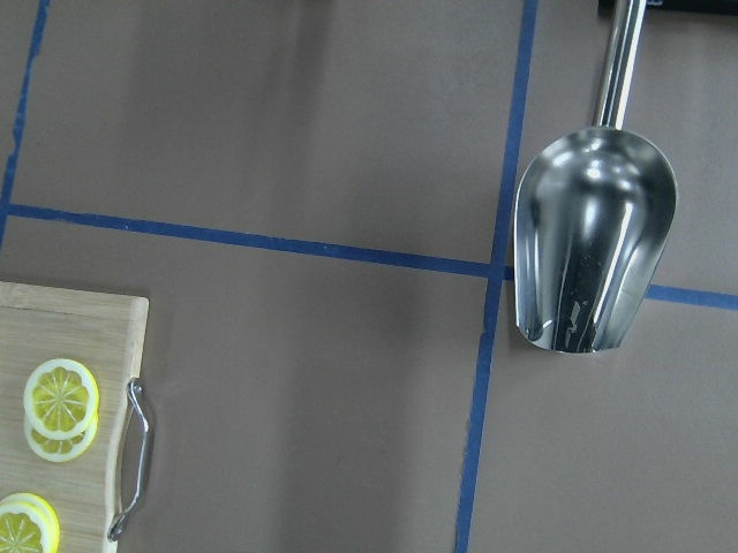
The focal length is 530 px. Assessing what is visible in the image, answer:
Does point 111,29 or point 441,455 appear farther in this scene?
point 111,29

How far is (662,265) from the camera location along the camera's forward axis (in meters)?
0.369

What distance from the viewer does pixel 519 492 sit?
36.9 cm

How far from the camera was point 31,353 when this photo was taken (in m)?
0.409

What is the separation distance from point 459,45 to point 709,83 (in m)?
0.178

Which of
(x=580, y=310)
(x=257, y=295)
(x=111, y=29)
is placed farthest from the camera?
(x=111, y=29)

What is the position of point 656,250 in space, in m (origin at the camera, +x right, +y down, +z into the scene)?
(0.181, -0.015, 0.336)

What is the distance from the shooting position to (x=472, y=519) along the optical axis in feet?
1.221

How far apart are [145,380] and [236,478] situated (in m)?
0.103

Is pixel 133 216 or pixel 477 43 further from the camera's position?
pixel 133 216

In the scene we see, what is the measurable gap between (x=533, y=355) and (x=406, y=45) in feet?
0.819

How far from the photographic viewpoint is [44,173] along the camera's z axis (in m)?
0.439

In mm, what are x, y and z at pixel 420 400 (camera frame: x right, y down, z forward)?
(36, 91, 384)

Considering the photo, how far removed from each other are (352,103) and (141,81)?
177 millimetres

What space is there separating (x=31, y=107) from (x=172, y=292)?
204 mm

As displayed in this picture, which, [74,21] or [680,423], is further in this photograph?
[74,21]

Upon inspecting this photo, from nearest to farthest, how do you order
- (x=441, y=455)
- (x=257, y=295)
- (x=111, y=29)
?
(x=441, y=455)
(x=257, y=295)
(x=111, y=29)

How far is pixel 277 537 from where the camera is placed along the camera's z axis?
0.389 m

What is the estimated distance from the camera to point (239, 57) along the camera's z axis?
42.4 centimetres

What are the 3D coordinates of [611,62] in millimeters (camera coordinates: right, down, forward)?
(152, -134, 335)

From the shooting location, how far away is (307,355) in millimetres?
397

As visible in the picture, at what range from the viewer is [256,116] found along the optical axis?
16.46 inches

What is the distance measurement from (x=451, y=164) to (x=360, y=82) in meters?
0.096
